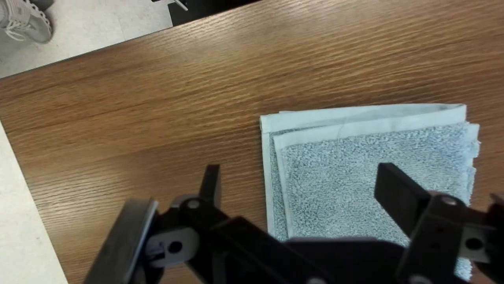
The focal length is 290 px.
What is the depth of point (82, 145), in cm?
31.0
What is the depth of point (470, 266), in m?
0.29
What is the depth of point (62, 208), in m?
0.33
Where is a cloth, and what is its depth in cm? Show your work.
Location: (334, 177)
Edge pixels: (264, 182), (476, 171)
Apparent span = √((476 - 264)² + (182 - 171)²) = 212 px
True span ≈ 19.1 cm
Distance = focal length · true span / apparent span = 290 · 19.1 / 212 = 26.1 cm
